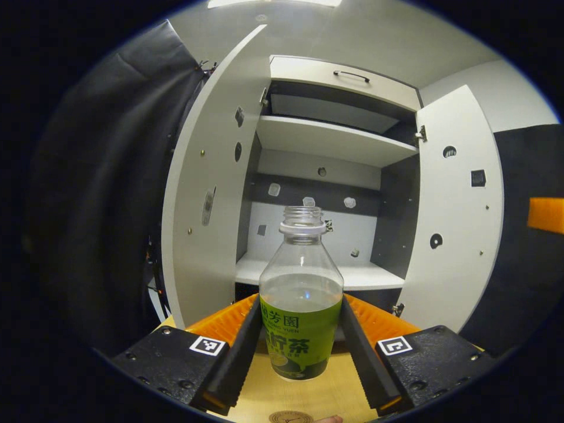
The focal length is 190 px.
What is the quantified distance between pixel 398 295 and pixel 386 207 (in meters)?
0.351

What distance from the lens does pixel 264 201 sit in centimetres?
67.0

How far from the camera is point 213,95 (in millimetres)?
166

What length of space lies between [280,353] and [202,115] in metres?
0.260

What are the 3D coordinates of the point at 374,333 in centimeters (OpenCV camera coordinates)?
(4.9, 7.7, 7.3)

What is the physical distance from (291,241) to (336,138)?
1.533ft

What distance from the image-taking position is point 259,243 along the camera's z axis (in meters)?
0.667

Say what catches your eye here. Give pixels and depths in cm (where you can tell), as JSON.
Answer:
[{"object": "round coaster", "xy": [291, 417]}, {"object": "white cabinet", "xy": [332, 141], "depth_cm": 51.4}, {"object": "wooden counter", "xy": [303, 393]}, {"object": "bottle", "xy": [301, 294], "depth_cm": 10.6}]

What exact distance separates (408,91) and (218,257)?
73.9 cm

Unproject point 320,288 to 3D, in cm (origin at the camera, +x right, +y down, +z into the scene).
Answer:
(2.4, 5.6, 10.9)

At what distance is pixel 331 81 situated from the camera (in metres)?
0.397

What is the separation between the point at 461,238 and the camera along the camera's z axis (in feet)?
0.782

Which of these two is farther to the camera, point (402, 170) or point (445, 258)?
point (402, 170)

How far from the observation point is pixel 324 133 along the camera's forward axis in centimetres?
46.4

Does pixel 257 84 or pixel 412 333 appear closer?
pixel 412 333

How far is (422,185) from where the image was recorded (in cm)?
39.1

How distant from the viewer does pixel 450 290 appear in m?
0.229

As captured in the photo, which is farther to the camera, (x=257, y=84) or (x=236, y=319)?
(x=257, y=84)
